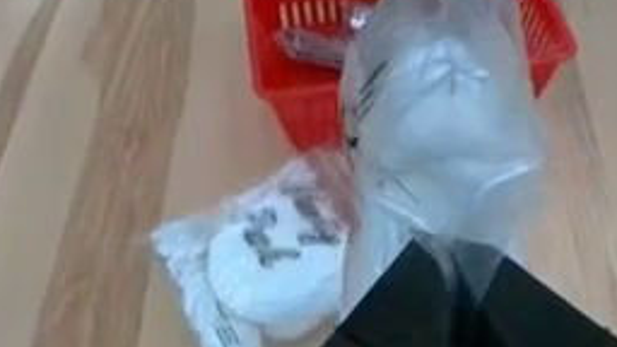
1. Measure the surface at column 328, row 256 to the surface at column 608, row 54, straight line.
Around 21.7 centimeters.
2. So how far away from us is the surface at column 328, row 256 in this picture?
Around 33.4 centimeters.
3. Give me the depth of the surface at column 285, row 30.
Around 43.6 centimeters.
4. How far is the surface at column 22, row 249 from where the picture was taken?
Around 38.3 centimeters.
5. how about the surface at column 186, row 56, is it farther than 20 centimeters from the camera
Yes.
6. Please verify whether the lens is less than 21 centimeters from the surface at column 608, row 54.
No.
